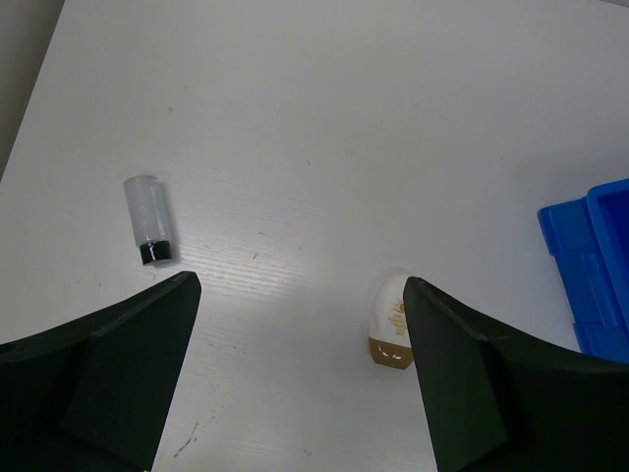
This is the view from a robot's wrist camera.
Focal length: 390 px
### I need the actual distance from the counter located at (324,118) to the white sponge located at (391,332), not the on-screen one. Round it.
25 cm.

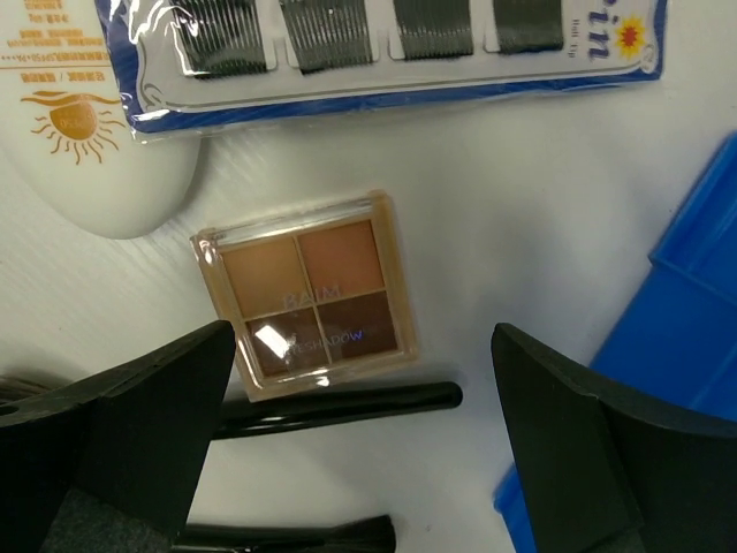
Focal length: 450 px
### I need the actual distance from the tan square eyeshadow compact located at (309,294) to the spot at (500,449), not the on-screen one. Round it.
12 cm.

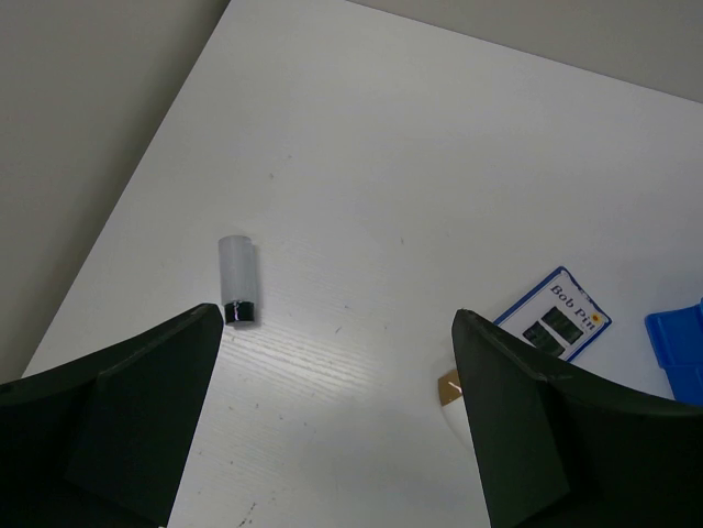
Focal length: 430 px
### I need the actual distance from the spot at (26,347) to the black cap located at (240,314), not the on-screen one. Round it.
24 cm.

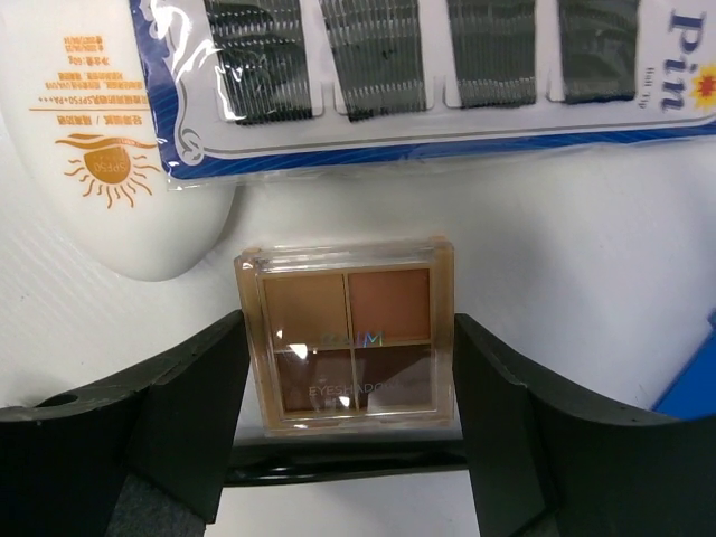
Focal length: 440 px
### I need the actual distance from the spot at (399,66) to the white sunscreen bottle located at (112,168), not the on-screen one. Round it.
8 cm.

